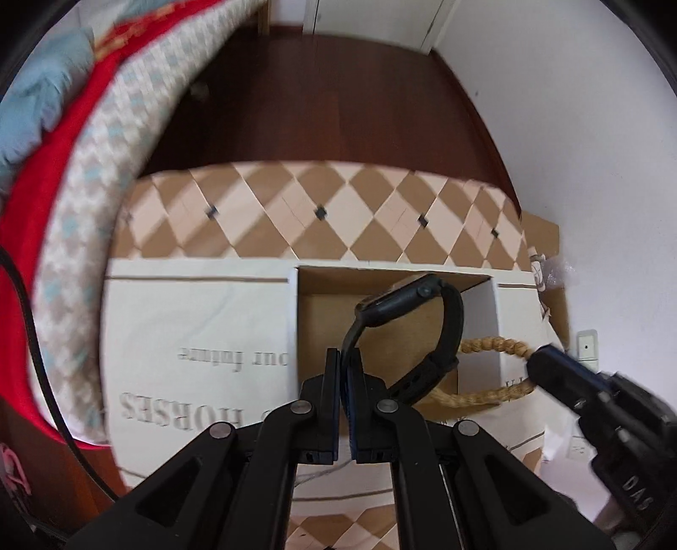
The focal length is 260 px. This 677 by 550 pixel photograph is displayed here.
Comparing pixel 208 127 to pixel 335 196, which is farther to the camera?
pixel 208 127

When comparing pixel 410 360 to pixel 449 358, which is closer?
pixel 449 358

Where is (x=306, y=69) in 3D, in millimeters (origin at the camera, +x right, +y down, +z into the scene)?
(-176, -1115, 978)

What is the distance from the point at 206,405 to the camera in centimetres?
20.4

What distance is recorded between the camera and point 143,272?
0.222 meters

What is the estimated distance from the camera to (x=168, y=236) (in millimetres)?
236

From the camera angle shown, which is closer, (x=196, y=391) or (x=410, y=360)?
(x=196, y=391)

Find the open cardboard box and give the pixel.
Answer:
(294, 330)

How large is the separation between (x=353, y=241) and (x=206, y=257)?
15.5 cm

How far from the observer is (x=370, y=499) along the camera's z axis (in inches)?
8.03

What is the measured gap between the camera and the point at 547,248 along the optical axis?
0.635 m

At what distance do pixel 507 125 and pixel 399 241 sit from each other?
3.713ft

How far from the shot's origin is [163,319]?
21.6 cm

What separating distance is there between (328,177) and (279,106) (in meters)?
0.887

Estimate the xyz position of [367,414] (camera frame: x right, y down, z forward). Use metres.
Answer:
(0.009, 0.041, 0.076)

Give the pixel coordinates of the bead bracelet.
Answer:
(491, 368)

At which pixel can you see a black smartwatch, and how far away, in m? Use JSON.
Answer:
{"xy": [417, 334], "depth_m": 0.256}

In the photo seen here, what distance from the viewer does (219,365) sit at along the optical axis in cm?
21.7

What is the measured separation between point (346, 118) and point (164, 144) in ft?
2.476

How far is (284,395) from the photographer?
0.221 metres
